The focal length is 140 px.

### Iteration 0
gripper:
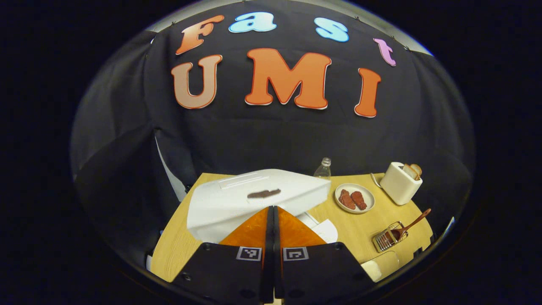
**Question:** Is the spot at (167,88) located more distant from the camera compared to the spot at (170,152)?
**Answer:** no


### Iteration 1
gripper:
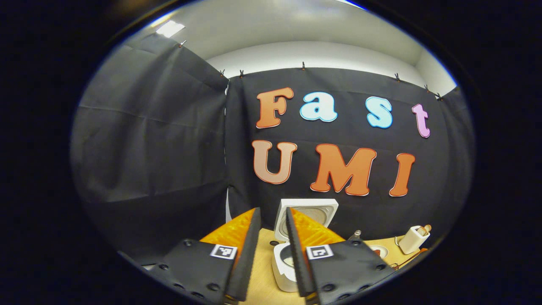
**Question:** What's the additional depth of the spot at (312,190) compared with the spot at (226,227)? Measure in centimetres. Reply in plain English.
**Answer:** 63 centimeters, approximately.

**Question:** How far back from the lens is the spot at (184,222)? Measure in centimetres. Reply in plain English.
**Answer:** It's 57 centimeters away.

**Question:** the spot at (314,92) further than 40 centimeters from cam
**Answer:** yes

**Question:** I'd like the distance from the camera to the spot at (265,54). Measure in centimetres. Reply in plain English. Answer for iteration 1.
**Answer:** Approximately 93 centimeters.


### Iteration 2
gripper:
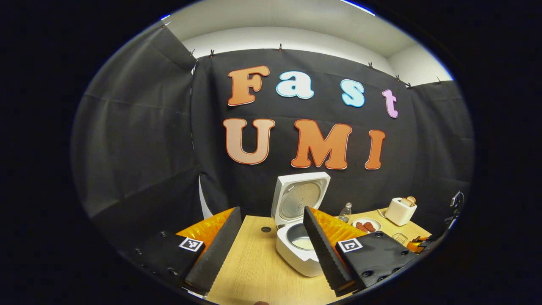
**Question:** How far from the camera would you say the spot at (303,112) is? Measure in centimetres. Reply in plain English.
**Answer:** Approximately 72 centimeters.


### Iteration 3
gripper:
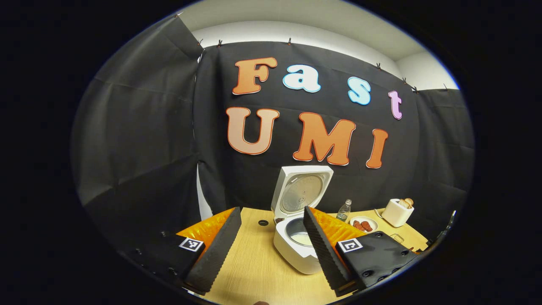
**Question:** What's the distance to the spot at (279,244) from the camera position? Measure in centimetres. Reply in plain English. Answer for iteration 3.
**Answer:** Approximately 38 centimeters.

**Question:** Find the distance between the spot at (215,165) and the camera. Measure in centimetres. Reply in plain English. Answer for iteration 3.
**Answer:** About 89 centimeters.


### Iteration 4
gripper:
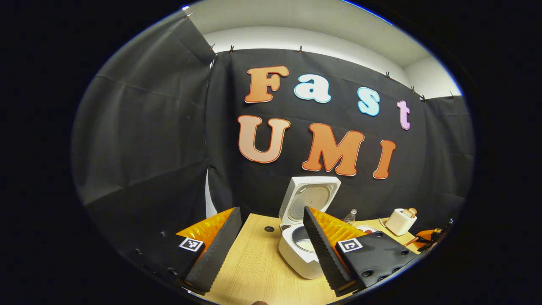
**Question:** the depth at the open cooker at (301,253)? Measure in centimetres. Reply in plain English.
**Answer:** About 30 centimeters.

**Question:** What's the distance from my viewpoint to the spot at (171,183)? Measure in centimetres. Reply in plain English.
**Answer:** Looks like 49 centimeters.


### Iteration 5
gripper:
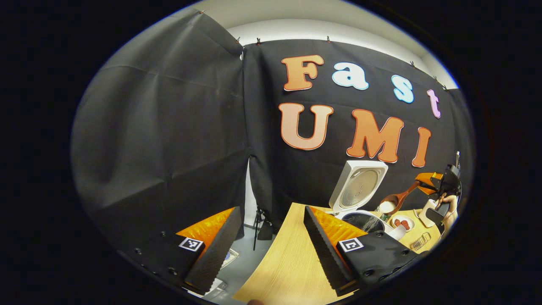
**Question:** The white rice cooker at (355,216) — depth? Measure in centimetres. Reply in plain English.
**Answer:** Approximately 43 centimeters.

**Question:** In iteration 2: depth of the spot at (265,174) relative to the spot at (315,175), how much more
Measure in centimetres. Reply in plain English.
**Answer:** Estimated 34 centimeters.

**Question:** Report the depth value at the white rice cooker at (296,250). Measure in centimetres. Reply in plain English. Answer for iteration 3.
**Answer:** I'd say 30 centimeters.

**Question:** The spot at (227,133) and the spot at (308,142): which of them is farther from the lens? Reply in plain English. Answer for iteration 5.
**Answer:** The spot at (308,142) is more distant.

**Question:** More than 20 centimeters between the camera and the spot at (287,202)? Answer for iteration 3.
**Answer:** yes

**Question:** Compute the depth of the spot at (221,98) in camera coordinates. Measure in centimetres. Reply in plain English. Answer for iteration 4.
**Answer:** Maybe 82 centimeters.

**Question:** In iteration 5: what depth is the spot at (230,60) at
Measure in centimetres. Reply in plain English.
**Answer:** Around 65 centimeters.

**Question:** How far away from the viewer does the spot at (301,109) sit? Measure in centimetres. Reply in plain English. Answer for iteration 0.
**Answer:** Around 53 centimeters.

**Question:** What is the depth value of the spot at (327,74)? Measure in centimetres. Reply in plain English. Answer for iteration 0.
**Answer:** Roughly 43 centimeters from the viewpoint.

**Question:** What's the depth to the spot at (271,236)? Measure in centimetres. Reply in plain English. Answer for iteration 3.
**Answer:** It's roughly 53 centimeters from the lens.

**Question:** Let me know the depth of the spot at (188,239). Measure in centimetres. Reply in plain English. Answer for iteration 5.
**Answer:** The spot at (188,239) sits about 6 centimeters away.

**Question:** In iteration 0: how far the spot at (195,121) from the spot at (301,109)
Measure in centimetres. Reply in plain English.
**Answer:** roughly 53 centimeters

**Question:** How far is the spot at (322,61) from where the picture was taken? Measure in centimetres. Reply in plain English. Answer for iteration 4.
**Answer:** The spot at (322,61) sits about 67 centimeters away.

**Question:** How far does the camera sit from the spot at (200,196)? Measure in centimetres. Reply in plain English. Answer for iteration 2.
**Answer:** I'd estimate 84 centimeters.

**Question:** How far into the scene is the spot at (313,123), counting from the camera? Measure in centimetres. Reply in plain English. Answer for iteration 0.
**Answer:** Close to 56 centimeters.

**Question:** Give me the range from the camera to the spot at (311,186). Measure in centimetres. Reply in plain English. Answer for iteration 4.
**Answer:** I'd say 42 centimeters.

